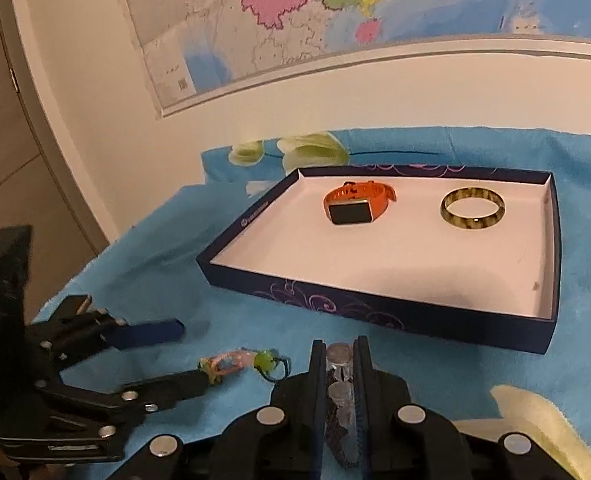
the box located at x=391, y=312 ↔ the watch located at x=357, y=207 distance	137 millimetres
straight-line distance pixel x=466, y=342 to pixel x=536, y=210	166 millimetres
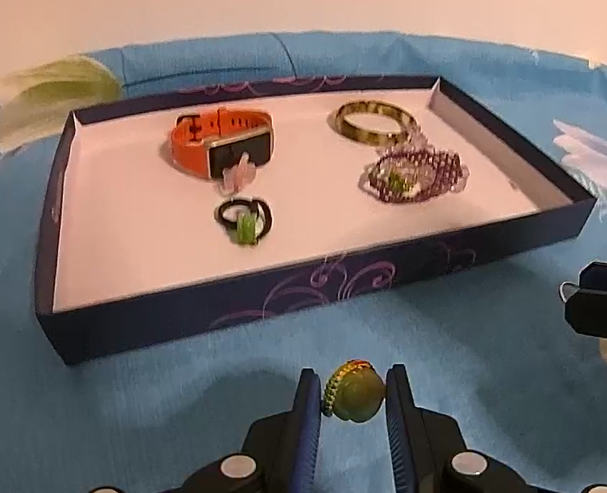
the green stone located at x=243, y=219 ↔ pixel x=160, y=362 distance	80 millimetres
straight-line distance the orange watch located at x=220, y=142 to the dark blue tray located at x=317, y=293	111 millimetres
